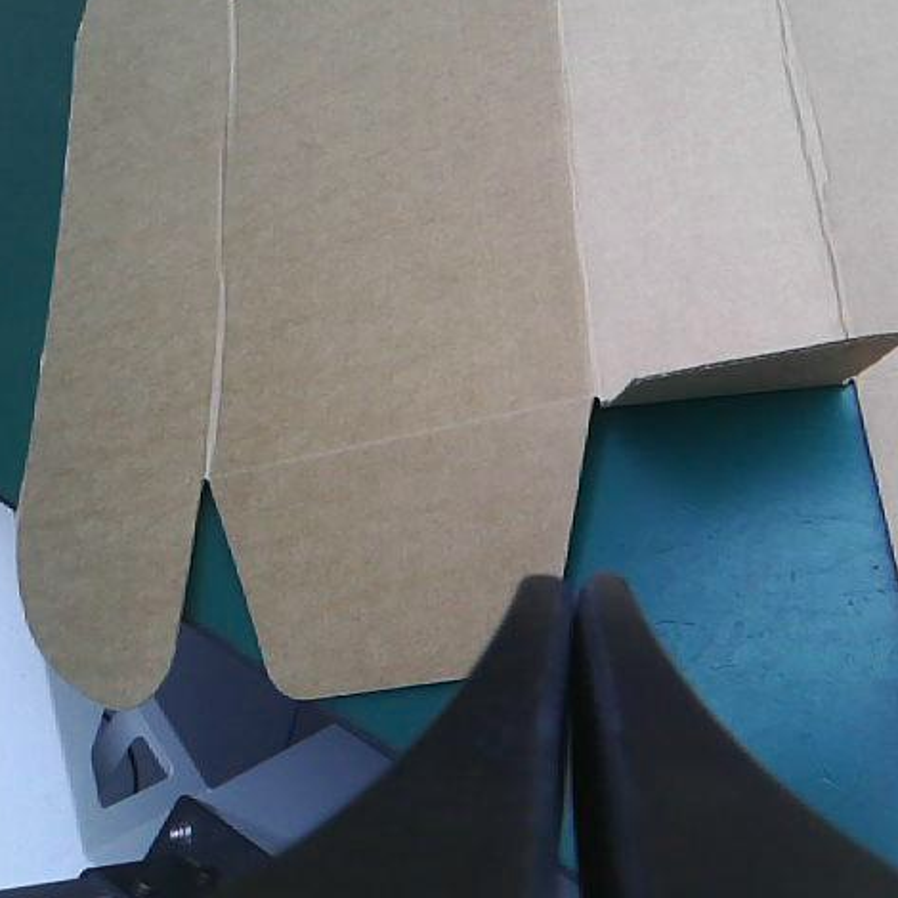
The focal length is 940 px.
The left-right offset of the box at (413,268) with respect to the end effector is 69 mm to the left.
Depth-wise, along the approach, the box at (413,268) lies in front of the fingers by 313 mm.
